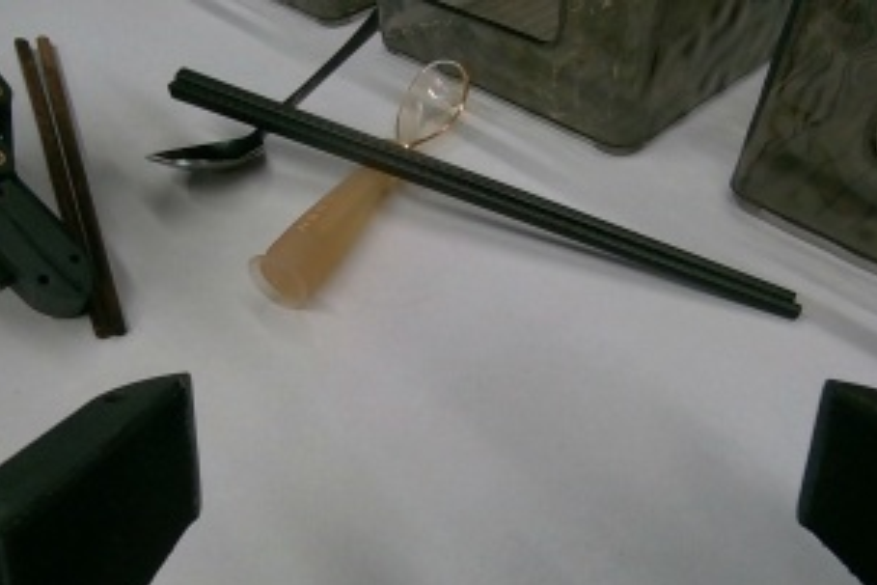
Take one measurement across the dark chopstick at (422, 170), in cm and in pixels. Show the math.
True size ≈ 23.2 cm
Opposite edges: (175, 81), (800, 308)
Size in the image = √((800 − 175)² + (308 − 81)²) = 665 px
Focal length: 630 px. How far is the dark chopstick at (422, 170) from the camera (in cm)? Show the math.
Depth = focal length × true size / size in the image = 630 × 23.2 / 665 = 22.0 cm
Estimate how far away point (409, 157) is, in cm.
21.6
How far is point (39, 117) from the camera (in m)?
0.202
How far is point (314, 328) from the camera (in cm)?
19.2
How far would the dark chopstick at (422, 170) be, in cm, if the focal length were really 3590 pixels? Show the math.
Depth = focal length × true size / size in the image = 3590 × 23.2 / 665 = 125.2 cm
